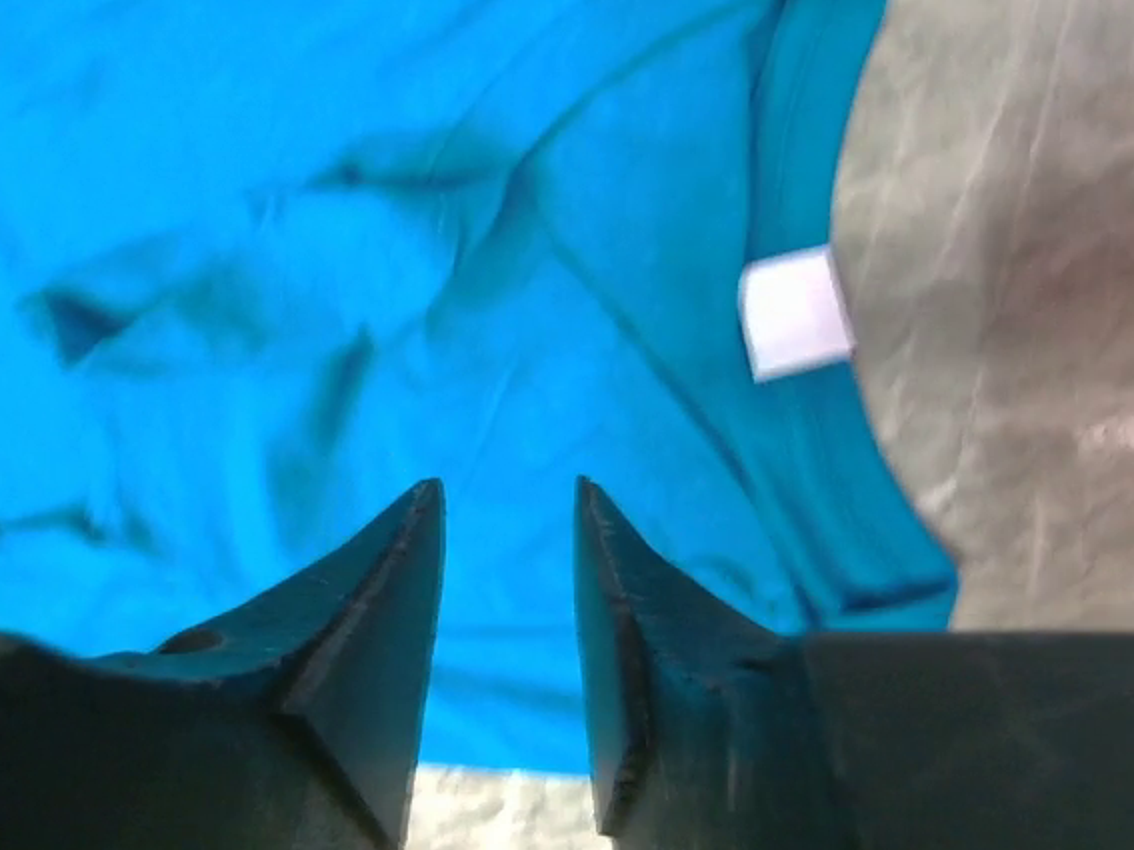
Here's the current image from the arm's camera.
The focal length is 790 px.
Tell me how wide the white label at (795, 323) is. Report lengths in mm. 24 mm
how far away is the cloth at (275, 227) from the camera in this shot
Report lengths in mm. 210 mm
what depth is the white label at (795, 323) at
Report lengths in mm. 186 mm
